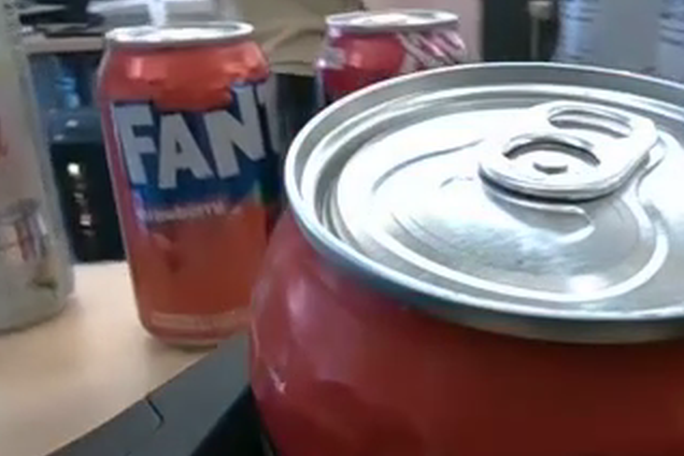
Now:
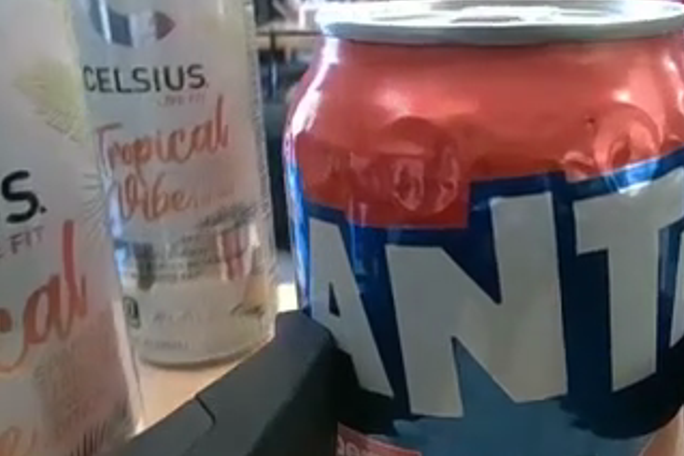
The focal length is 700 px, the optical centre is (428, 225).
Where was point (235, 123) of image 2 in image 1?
[13, 137]
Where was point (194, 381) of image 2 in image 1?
[5, 347]
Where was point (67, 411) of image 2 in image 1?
out of view
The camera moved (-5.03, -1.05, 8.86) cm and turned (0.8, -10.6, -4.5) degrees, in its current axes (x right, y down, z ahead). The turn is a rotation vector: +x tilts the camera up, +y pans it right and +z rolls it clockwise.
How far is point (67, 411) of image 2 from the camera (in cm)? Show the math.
In image 1: out of view, so can't triangulate
Depth ≈ 10.9 cm
